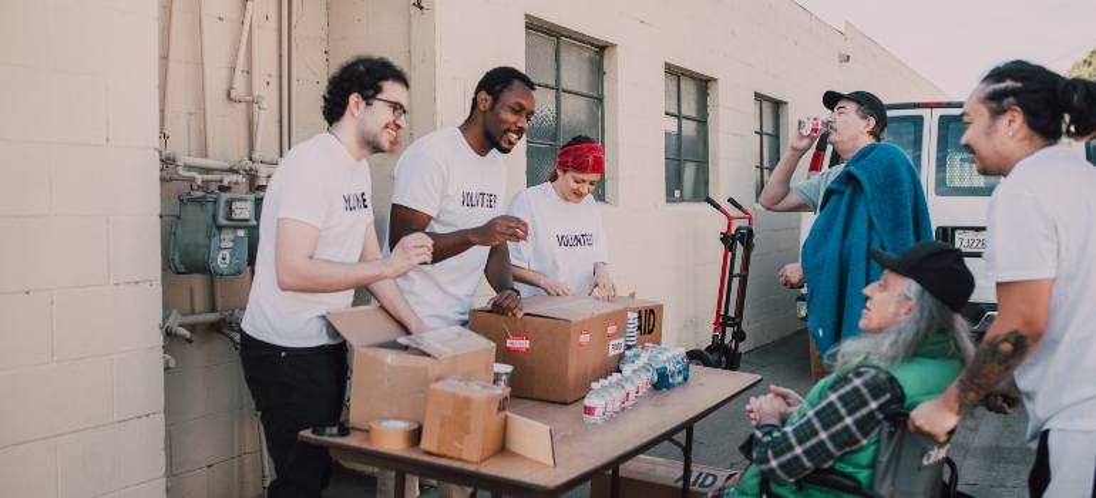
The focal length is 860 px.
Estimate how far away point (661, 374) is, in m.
3.260
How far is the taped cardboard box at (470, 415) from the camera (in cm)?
227.0
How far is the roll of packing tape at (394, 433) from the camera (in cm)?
233.4
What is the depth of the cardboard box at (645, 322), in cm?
362.5
